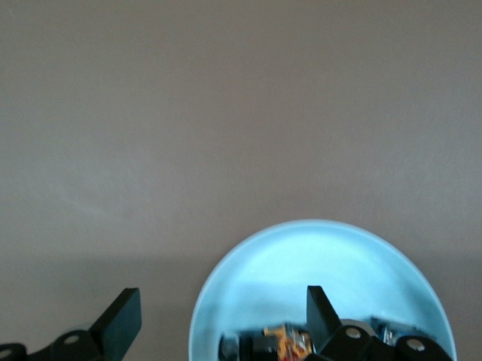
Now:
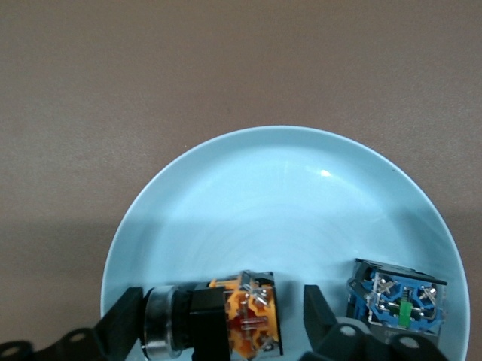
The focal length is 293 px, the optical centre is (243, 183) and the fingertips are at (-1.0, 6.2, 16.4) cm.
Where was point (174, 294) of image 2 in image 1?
[239, 340]
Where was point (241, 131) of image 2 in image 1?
[288, 224]
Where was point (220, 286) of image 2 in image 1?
[272, 334]
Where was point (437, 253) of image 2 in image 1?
[431, 316]
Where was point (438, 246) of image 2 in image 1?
[431, 310]
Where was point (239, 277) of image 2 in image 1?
[283, 328]
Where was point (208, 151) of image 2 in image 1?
[264, 236]
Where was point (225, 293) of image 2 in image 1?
[276, 340]
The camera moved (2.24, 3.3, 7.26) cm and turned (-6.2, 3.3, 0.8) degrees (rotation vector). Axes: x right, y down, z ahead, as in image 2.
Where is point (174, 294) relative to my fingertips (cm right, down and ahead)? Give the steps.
Match in image 1: (239, 340)
Lens distortion: small
With the camera's turn undone = (239, 340) rotated by (6.2, -3.3, -0.8) degrees = (225, 302)
Parallax in x = 225 - 174 = 51 px
Pixels from centre = 225 - 243 = -18 px
Depth = (focal length * move right - pixels from centre * move ahead) / parallax = (293 * 2.24 - (-18) * 7.26) / 51 = (656.32 - (-130.68)) / 51 = 787 / 51 = 15.4 cm
Right of the camera = (x - centre x) * depth / focal length = (174 - 243) * 15.4 / 293 = -3.6 cm
Down from the camera = (y - centre y) * depth / focal length = (294 - 183) * 15.4 / 293 = 5.8 cm
From the fingertips = (right, down, depth) - fingertips = (-3.6, 5.8, 15.4) - (-1.0, 6.2, 16.4) = (-2.6, -0.4, -1.0) cm
Between the fingers? maybe
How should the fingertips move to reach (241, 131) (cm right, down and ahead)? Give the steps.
Match in image 1: (288, 224)
Lens distortion: small
With the camera's turn undone = (288, 224) rotated by (6.2, -3.3, -0.8) degrees = (271, 191)
Parallax in y = 191 - 131 = 60 px
Pixels from centre = 191 - 183 = 8 px
Depth = (focal length * move down - pixels from centre * move ahead) / parallax = (293 * 3.3 - 8 * 7.26) / 60 = (966.9 - 58.08) / 60 = 908.82 / 60 = 15.1 cm
Right of the camera = (x - centre x) * depth / focal length = (241 - 243) * 15.1 / 293 = -0.1 cm
Down from the camera = (y - centre y) * depth / focal length = (131 - 183) * 15.1 / 293 = -2.7 cm
From the fingertips = (right, down, depth) - fingertips = (-0.1, -2.7, 15.1) - (-1.0, 6.2, 16.4) = (0.9, -8.9, -1.3) cm
Between the fingers? no
